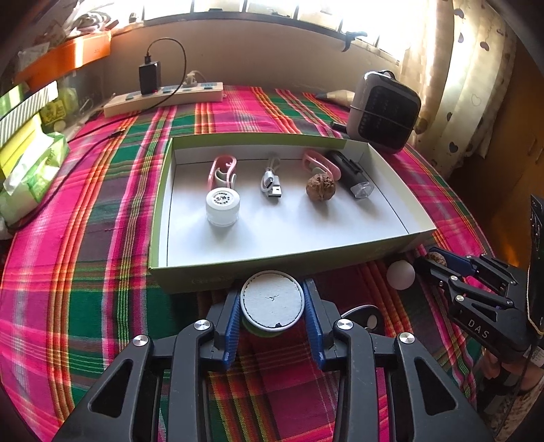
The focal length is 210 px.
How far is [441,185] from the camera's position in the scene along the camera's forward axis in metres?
0.313

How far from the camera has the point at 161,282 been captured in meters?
0.106

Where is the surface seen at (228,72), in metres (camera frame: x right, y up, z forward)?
(-0.118, 0.430, 0.440)

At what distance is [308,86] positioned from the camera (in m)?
0.512

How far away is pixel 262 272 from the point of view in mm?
112

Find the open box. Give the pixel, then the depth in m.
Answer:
(163,211), 0.139 m

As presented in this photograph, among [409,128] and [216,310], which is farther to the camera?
[409,128]

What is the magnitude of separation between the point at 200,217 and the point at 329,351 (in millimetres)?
138

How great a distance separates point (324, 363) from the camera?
64 mm

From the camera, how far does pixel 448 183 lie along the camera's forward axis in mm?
729

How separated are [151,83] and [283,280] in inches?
16.93

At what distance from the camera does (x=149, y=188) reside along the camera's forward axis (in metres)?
0.180

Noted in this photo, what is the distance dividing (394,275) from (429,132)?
0.842m

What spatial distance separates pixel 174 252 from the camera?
141mm

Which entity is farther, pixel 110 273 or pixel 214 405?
pixel 110 273

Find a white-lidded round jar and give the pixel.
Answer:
[272, 301]

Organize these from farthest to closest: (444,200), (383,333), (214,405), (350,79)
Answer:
(350,79), (444,200), (383,333), (214,405)

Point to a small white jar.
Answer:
(223, 207)

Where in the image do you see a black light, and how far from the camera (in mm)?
[350,175], 209 mm

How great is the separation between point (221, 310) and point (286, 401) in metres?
0.074

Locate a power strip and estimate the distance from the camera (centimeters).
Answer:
(160, 95), 29.2 centimeters

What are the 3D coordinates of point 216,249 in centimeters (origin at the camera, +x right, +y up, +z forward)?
(-4.0, -1.3, 15.0)

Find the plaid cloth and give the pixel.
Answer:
[85,272]
